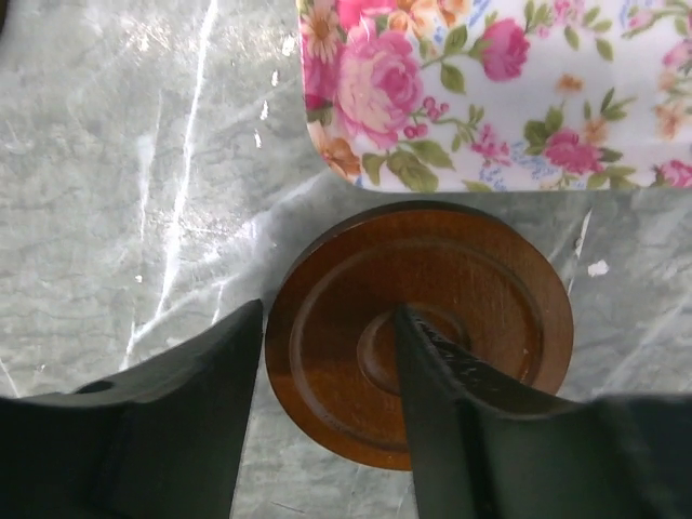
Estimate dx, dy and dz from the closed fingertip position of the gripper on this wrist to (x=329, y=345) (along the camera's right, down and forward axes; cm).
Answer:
(0.0, 1.2, 0.2)

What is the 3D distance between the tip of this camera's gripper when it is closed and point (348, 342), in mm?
13

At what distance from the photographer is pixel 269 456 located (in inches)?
7.28

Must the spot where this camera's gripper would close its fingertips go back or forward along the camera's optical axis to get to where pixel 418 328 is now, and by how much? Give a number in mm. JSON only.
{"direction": "back", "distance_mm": 33}

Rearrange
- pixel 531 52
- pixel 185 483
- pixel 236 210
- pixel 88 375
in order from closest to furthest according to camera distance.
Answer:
pixel 185 483 < pixel 531 52 < pixel 236 210 < pixel 88 375

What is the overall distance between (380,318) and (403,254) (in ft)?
0.081

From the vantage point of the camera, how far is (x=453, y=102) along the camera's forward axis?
4.96 inches

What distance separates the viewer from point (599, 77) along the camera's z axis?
0.403 feet

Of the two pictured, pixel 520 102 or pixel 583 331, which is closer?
pixel 520 102

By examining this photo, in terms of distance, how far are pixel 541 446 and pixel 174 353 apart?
81mm

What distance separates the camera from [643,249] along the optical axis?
0.146 metres

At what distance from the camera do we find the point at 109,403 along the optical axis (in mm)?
58

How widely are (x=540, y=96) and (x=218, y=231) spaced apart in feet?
0.362

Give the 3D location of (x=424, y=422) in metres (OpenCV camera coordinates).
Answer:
(0.016, 0.031, 0.082)

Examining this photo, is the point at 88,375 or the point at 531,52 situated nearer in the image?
the point at 531,52

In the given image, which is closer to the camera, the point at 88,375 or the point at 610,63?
the point at 610,63

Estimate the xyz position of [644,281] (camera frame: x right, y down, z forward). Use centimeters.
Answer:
(10.8, 0.7, 15.1)

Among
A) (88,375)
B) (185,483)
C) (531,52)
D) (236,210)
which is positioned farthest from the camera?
(88,375)

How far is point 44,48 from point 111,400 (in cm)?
11.7

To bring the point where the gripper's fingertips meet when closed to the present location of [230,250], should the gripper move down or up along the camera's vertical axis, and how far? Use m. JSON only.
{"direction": "up", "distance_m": 0.022}

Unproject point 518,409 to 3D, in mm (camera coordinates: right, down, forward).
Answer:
(16, 14, 39)

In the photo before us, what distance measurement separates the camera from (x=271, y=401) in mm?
173

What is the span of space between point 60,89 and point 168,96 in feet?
0.110

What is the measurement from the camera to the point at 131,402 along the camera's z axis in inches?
2.41

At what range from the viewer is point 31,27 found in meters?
0.122

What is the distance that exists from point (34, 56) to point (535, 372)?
0.628 feet

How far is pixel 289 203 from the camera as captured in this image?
0.460 ft
